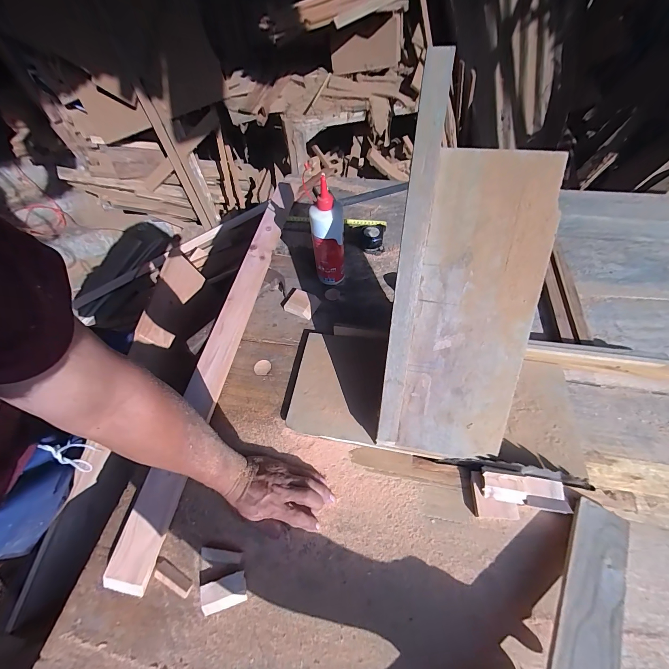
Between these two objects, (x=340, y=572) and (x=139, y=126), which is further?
(x=139, y=126)

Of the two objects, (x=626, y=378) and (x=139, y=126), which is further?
(x=139, y=126)

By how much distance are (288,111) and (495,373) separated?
6.285 ft

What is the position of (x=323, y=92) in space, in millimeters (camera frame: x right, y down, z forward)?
(-64, -1450, 1781)

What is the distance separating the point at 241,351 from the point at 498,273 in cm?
48.7

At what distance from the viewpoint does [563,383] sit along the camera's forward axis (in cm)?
54.4

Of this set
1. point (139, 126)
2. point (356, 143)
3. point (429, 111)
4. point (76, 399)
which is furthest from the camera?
point (356, 143)

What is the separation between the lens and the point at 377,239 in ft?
2.492

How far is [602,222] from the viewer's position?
0.800 meters

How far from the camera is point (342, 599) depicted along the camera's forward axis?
0.400 m

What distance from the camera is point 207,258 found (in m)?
1.533

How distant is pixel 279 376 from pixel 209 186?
2.338m

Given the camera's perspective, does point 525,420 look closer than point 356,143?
Yes

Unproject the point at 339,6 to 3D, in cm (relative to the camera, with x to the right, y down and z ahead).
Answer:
(2.4, -169.8, 153.7)

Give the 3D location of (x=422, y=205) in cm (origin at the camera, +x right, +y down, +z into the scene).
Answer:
(11.0, -16.2, 37.2)

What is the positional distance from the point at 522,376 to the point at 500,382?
158 millimetres

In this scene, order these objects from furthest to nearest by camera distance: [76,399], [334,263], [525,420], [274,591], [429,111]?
[334,263] → [525,420] → [274,591] → [429,111] → [76,399]

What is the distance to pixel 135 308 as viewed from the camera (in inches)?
73.38

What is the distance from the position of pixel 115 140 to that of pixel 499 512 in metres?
2.720

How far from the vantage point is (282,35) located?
1.524 meters

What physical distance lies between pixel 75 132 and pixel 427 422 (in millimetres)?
2758

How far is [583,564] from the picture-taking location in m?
0.385

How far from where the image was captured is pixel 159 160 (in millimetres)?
1945
